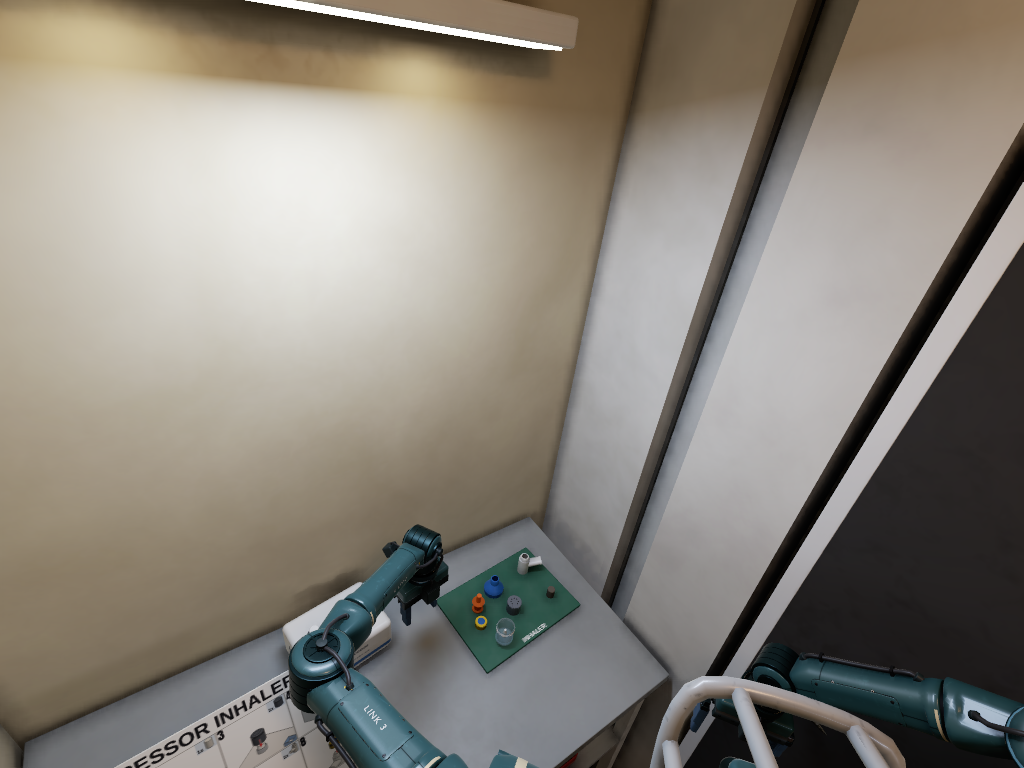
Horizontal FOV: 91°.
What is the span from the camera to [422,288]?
0.940m

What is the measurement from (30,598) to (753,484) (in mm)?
1212

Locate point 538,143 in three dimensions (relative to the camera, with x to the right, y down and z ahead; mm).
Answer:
(49, -441, 928)

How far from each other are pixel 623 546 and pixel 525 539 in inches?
11.03

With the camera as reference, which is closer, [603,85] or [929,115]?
[929,115]

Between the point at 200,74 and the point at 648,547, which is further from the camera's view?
the point at 648,547

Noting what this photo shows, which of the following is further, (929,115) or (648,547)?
(648,547)

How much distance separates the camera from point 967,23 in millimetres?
553

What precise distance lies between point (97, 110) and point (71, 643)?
0.882 m

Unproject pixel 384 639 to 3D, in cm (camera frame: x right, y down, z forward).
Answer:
(-28.3, 56.8, 112.5)

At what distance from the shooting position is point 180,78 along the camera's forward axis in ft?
1.988

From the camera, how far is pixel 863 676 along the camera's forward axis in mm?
662

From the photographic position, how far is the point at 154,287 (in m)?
0.696

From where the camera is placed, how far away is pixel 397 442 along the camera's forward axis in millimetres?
1094

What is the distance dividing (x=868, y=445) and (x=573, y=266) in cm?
65.5

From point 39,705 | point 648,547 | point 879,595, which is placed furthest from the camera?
point 648,547

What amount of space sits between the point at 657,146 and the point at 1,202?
979 mm

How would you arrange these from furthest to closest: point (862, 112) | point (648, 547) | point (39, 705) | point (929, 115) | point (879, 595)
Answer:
point (648, 547), point (39, 705), point (879, 595), point (862, 112), point (929, 115)

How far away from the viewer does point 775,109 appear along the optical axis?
2.708ft

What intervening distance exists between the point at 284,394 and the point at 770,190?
91.8 centimetres

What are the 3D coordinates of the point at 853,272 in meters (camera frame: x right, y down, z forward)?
(0.469, -0.153, 0.695)

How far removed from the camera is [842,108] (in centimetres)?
66.4

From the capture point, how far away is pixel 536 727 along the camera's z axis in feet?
3.436
